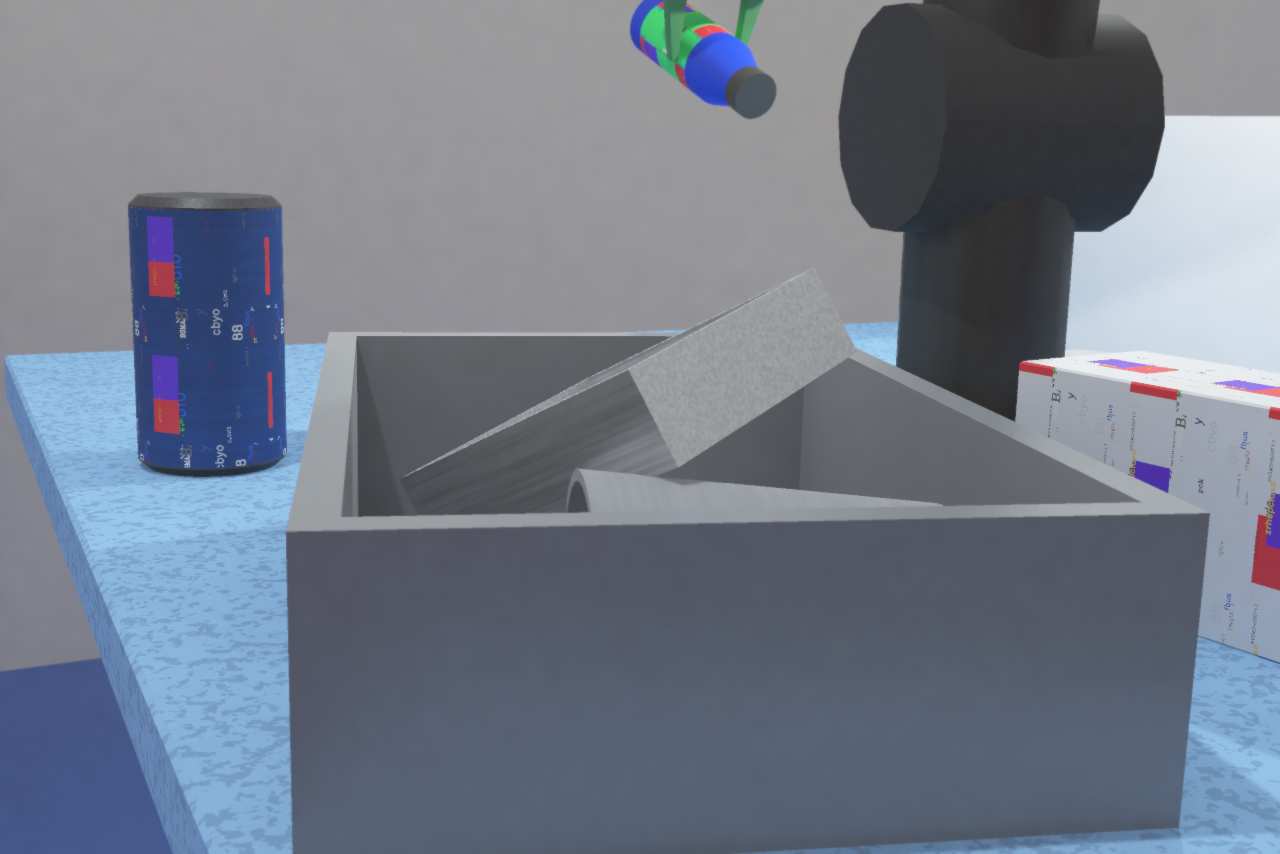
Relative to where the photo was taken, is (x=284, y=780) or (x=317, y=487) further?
(x=284, y=780)

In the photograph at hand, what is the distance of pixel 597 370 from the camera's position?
604mm

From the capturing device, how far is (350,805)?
317 millimetres

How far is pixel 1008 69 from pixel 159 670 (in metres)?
0.41

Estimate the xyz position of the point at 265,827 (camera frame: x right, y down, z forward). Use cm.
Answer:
(-8.4, 9.0, 34.1)

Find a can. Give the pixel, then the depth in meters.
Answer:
[208,332], 0.658 meters

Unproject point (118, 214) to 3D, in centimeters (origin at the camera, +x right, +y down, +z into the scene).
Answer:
(-95.3, -38.8, 278.3)

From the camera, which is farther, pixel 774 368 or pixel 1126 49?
pixel 1126 49

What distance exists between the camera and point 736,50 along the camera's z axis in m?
0.96

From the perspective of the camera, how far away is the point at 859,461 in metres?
0.55

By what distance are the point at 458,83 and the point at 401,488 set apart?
255.9 cm

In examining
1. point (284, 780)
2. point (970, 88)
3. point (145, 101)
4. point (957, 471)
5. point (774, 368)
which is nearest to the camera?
point (284, 780)

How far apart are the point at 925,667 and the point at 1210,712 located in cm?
13.5

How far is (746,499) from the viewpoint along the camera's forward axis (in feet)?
1.24

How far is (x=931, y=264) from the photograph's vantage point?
66.4cm

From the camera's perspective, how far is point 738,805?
0.33 metres

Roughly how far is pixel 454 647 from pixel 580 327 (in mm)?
2969

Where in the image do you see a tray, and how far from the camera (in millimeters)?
(644, 407), 376 millimeters

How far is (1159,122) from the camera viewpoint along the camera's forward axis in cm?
64.6
